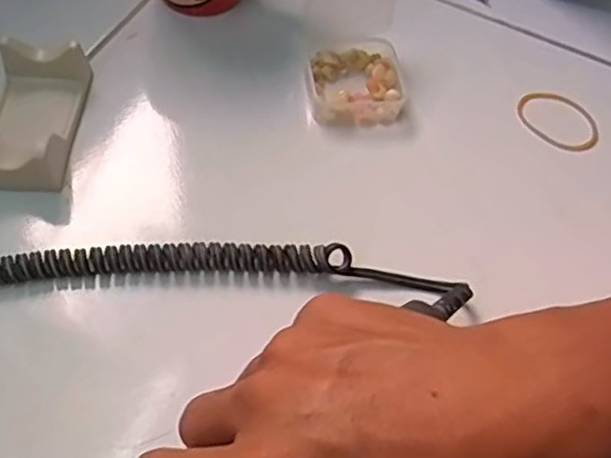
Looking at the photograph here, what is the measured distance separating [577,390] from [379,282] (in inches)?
5.03

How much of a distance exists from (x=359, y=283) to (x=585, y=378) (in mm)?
130

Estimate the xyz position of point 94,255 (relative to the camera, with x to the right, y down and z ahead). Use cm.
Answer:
(-10.2, 1.3, 32.3)

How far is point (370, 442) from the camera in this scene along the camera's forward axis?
21.8 cm

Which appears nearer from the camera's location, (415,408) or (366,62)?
(415,408)

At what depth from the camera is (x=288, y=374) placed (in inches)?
9.21

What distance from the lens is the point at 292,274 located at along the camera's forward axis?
1.119 ft

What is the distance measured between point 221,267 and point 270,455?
13.2 centimetres

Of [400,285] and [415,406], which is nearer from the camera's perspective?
[415,406]

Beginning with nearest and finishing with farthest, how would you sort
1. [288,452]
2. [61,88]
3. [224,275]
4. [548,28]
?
[288,452] < [224,275] < [61,88] < [548,28]

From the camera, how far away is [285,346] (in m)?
0.251

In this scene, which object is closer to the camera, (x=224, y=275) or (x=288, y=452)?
(x=288, y=452)

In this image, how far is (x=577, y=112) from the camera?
16.47 inches

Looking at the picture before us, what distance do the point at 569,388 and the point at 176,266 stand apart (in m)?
0.182

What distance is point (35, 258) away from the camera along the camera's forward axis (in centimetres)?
31.5

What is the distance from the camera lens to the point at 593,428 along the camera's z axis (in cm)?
22.7

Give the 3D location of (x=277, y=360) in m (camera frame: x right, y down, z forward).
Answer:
(-0.010, 0.046, 0.244)

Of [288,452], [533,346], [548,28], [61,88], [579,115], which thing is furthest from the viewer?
[548,28]

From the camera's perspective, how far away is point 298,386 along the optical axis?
0.756 feet

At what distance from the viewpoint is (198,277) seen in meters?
0.334

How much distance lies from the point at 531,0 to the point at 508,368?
32.7cm

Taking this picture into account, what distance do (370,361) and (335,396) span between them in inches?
0.72

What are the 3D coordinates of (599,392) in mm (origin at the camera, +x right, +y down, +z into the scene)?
(94, 52, 230)
